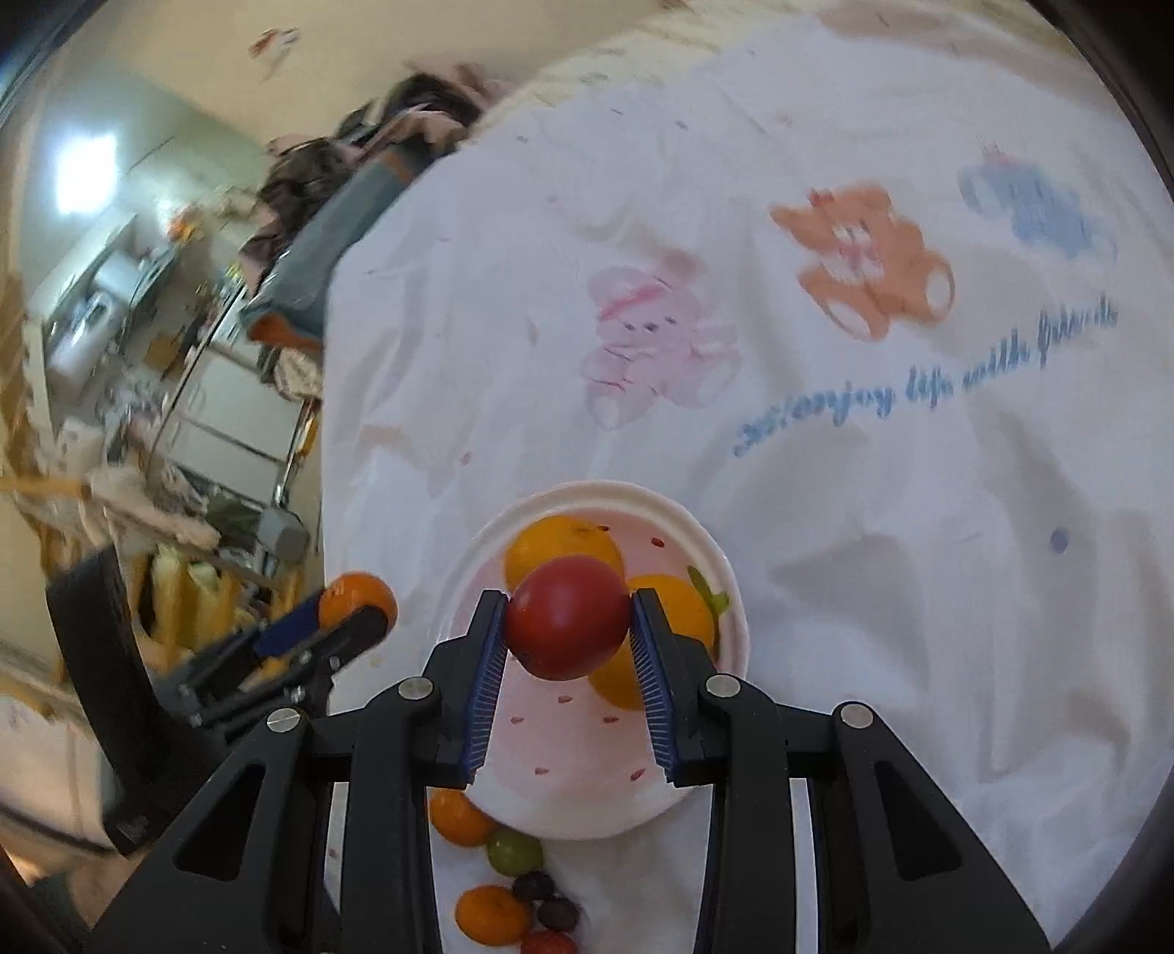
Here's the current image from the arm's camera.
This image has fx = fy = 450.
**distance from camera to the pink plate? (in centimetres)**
21.1 centimetres

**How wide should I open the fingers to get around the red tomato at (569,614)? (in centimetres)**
3.6 centimetres

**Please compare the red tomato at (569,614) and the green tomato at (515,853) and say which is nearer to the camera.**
the red tomato

